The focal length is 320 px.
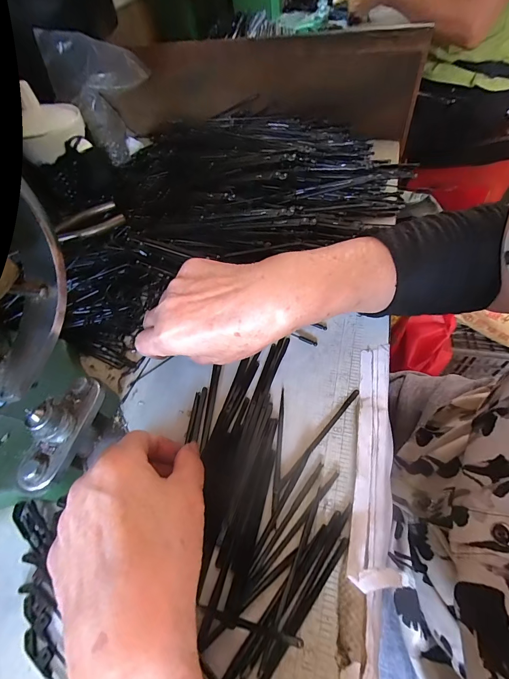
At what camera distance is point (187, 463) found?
203 millimetres

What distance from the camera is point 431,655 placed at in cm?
25.7

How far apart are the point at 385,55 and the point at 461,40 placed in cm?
43.0

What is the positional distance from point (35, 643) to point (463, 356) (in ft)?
3.003

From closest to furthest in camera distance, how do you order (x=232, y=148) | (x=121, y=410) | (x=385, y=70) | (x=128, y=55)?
(x=121, y=410) < (x=232, y=148) < (x=385, y=70) < (x=128, y=55)

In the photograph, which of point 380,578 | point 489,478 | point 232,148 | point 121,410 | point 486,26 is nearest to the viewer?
point 380,578

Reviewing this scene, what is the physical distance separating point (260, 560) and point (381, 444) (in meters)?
0.113

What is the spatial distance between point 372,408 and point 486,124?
96.4 centimetres

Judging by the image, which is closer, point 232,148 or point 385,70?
point 232,148

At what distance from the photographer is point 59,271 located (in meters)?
0.193

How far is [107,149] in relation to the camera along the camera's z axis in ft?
1.557

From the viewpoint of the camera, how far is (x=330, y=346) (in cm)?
28.0

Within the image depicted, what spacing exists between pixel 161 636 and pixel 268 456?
0.122m

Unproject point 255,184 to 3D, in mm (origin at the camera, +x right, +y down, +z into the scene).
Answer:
(1, -163, 334)

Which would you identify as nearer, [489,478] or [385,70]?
[489,478]

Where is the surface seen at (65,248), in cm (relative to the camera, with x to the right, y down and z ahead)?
(-21.3, -10.3, 35.6)

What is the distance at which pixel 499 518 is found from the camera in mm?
192

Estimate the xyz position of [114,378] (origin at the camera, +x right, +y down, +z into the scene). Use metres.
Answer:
(-0.125, 0.035, 0.284)

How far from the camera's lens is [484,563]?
0.628ft

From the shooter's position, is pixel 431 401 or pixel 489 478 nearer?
pixel 489 478

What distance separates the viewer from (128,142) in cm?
50.7

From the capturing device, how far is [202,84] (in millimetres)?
518

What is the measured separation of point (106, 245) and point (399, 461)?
393mm
